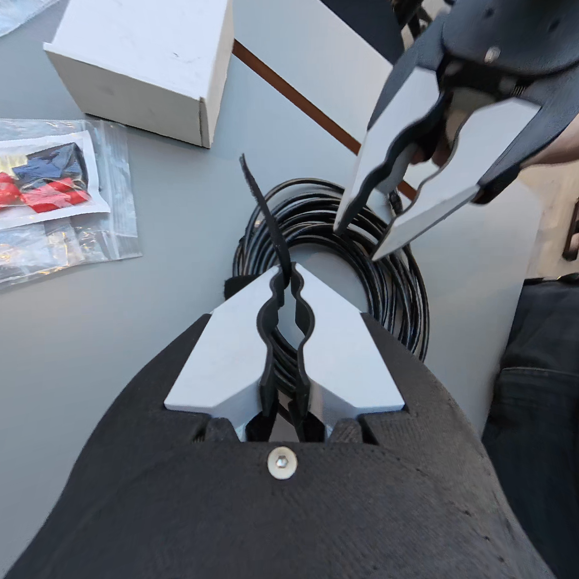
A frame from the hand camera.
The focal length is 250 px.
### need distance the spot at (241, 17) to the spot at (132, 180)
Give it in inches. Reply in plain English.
The spot at (241, 17) and the spot at (132, 180) are 10.0 in apart.

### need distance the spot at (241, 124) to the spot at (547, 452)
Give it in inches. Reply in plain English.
The spot at (241, 124) and the spot at (547, 452) are 16.5 in apart.

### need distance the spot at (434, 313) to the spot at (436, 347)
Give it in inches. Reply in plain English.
The spot at (434, 313) and the spot at (436, 347) are 1.5 in apart.

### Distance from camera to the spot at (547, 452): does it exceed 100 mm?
yep

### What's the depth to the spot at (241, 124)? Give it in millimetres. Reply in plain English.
Seen from the camera, the spot at (241, 124) lies at a depth of 268 mm.

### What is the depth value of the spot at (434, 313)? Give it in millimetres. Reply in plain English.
From where the picture was taken, the spot at (434, 313) is about 289 mm away.

